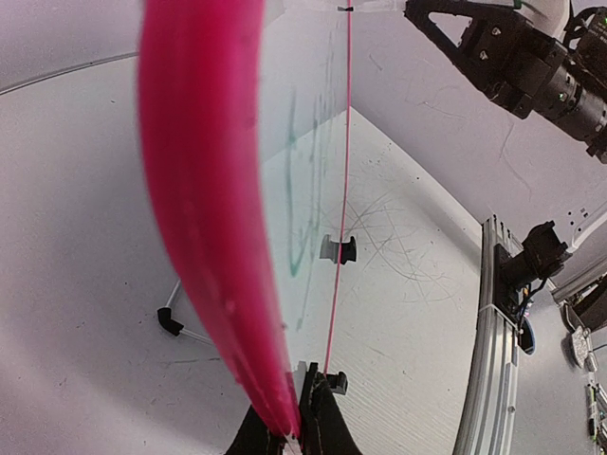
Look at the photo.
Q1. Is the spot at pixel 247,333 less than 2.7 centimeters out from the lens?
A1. No.

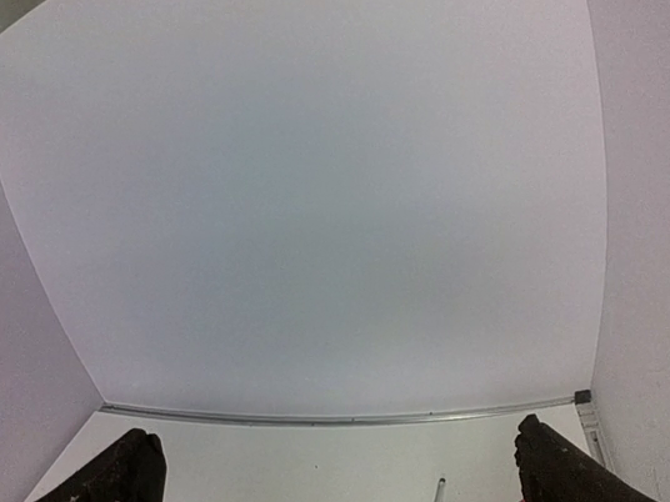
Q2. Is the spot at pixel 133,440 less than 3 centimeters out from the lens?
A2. No.

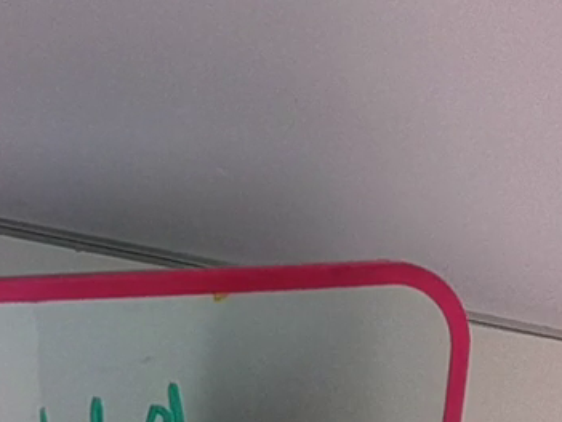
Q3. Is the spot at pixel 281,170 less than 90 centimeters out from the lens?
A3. Yes.

